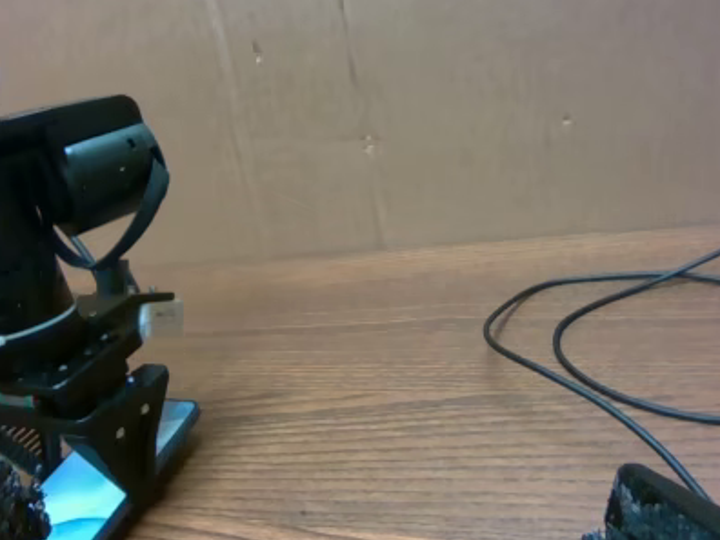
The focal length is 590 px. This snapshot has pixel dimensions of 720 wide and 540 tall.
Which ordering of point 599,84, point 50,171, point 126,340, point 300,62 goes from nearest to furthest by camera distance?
1. point 50,171
2. point 126,340
3. point 599,84
4. point 300,62

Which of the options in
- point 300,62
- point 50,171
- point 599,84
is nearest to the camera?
point 50,171

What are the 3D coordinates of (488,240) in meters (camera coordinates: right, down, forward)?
(0.132, -0.030, 0.623)

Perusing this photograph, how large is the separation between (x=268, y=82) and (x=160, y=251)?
0.263m

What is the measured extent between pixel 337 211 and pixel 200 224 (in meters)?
0.174

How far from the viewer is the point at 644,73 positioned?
529 mm

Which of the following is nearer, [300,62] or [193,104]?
[300,62]

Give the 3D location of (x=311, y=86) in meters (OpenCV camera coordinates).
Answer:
(-0.050, -0.187, 0.601)

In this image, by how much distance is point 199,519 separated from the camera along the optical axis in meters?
0.341

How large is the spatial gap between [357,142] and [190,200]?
0.219 meters

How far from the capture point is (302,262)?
664mm

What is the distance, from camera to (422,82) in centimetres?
57.5

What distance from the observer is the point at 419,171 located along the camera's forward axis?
612 mm

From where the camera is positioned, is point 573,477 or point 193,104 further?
point 193,104

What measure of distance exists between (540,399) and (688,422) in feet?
0.268

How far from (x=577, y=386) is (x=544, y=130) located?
27.6cm

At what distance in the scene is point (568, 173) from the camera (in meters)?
0.579

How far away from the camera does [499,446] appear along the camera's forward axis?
0.354 m

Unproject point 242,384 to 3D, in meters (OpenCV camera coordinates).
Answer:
(-0.093, 0.091, 0.462)

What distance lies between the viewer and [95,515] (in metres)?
0.326

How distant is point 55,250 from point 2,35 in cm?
50.4

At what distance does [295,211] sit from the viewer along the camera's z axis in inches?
26.16

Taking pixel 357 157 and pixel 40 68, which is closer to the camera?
pixel 357 157
